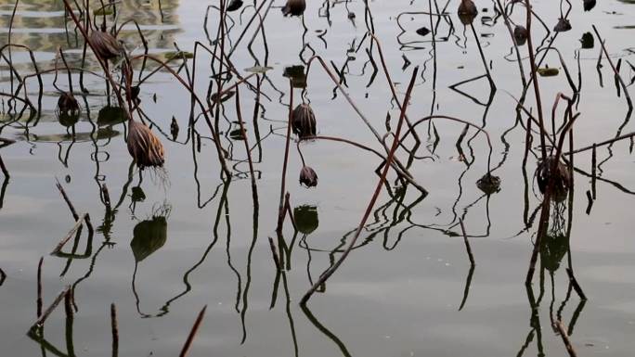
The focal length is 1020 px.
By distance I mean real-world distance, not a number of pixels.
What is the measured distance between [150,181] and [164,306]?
3.36ft

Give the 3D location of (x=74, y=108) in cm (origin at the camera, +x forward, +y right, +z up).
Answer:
(418, -100, 29)

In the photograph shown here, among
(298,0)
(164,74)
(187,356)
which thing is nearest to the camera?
(187,356)

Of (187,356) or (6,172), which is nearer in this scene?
(187,356)

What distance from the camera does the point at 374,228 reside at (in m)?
2.95

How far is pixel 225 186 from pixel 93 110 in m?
1.30

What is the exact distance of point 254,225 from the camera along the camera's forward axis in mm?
2949

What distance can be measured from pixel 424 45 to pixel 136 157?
11.1 feet

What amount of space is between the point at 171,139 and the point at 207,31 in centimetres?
244

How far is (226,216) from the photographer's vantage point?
3051 millimetres

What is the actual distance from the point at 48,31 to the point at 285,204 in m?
3.94

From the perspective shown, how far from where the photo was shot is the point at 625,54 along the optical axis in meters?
5.31

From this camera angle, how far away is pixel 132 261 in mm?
2686

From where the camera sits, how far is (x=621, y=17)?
6.38 m

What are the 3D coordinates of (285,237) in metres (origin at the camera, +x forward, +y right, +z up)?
(2.85, -0.09, -0.17)

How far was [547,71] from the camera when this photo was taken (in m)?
4.93

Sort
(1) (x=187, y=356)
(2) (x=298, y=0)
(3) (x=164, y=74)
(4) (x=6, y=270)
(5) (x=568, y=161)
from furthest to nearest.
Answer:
(3) (x=164, y=74), (2) (x=298, y=0), (5) (x=568, y=161), (4) (x=6, y=270), (1) (x=187, y=356)

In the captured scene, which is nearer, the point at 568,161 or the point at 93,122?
the point at 568,161

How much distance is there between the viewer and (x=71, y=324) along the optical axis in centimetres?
228

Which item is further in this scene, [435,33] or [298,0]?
[435,33]

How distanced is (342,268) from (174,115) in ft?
5.90

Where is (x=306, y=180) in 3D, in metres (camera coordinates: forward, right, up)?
(2.91, -0.03, -0.01)

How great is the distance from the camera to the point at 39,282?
7.30 feet
